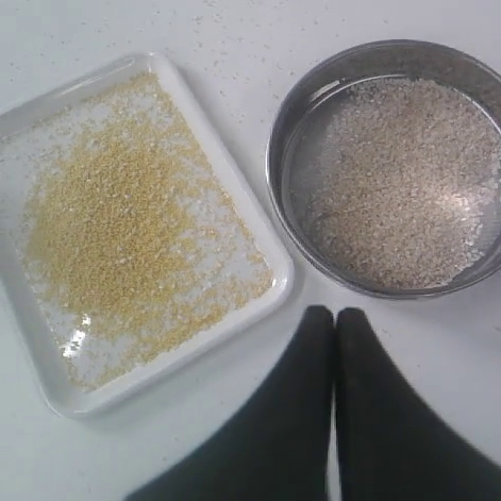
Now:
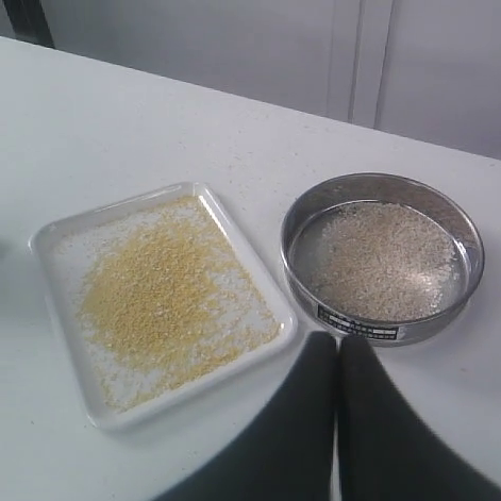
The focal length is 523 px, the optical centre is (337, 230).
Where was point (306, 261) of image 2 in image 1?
[305, 177]
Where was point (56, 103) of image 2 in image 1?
out of view
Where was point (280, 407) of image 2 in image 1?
on the gripper
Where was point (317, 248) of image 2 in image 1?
[320, 156]
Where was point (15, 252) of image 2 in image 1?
out of view
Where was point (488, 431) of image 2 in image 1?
out of view
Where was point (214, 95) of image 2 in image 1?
out of view
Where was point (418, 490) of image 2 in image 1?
on the gripper
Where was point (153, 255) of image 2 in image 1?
[106, 173]
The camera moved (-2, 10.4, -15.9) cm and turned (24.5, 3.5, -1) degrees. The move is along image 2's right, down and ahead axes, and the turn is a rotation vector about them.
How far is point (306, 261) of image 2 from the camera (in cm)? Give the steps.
Match in image 1: (305, 177)
Lens distortion: small
Without the rotation = (305, 177) rotated by (-24.5, -3.5, 1) degrees = (269, 407)
Disparity in y = 407 − 261 = 146 px
Pixels from centre = 407 − 230 = 177 px
Depth = (focal length × move down − pixels from centre × move ahead) / disparity = (523 × 10.4 − 177 × (-15.9)) / 146 = (5439.2 − (-2814.3)) / 146 = 8253.5 / 146 = 56.5 cm
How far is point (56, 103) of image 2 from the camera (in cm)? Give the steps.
Match in image 1: out of view, so can't triangulate
Depth ≈ 74.1 cm
